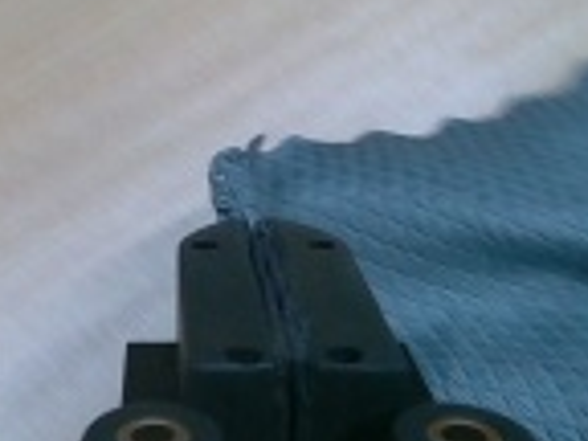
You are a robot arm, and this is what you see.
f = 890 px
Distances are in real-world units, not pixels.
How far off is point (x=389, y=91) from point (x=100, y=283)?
6.3 cm.
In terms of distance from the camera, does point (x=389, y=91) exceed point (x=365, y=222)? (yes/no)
Yes.
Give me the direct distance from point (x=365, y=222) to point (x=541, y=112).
3.8 cm.
